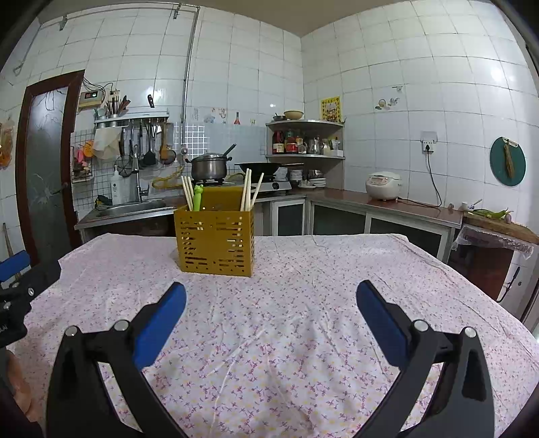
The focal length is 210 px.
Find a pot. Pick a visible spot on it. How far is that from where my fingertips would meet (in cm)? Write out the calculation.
Where the fingertips would meet: at (271, 278), depth ≈ 12.9 cm
Pot: at (208, 166), depth ≈ 125.9 cm
Forward = object depth − fingertip depth = 125.9 − 12.9 = 113.0 cm
Right of the fingertips ≈ -39.4 cm
Down from the fingertips ≈ -38.5 cm
Total distance = √(forward² + right² + down²) = √(113.0² + (-39.4)² + (-38.5)²) = 125.7 cm
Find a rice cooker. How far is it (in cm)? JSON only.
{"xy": [382, 186], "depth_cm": 124.0}
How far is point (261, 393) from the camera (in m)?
0.156
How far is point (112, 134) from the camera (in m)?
1.007
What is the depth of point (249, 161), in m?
1.879
